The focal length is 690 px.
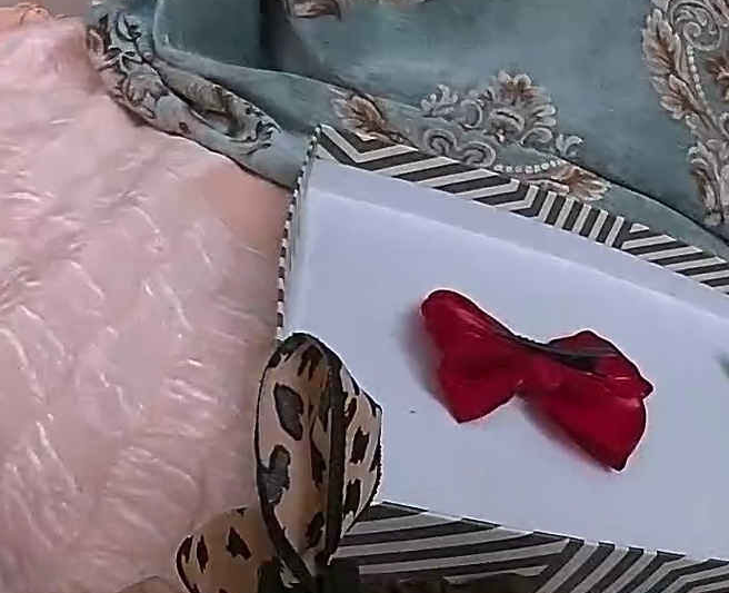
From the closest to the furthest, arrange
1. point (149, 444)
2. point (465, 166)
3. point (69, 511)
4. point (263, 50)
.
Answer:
point (69, 511) → point (149, 444) → point (465, 166) → point (263, 50)

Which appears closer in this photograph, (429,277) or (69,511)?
(69,511)

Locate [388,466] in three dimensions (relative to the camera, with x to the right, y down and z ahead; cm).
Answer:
(0.8, 5.5, 21.6)

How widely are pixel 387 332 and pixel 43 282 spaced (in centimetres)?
13.3

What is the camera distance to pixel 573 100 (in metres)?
0.441

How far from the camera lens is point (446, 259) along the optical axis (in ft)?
1.092

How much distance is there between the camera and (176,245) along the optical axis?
26.9cm

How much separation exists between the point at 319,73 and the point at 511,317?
8.74 inches

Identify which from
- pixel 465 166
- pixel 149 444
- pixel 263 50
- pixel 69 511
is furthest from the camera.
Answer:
pixel 263 50

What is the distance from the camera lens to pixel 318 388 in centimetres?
12.3

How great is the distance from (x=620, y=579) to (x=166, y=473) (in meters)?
0.135

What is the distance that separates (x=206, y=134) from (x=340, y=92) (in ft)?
0.338

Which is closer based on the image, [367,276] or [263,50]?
[367,276]

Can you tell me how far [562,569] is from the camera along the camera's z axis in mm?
170

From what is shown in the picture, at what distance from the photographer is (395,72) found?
1.446 ft

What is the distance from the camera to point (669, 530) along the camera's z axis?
0.232 metres

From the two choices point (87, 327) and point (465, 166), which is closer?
point (87, 327)

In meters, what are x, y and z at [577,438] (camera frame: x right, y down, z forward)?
(0.081, 0.052, 0.247)

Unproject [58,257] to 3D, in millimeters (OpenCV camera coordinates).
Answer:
(-104, -16, 219)

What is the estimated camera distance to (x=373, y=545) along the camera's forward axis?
164mm

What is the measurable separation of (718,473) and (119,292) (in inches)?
10.19

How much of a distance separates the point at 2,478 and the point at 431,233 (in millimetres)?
249

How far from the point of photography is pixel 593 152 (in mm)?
441
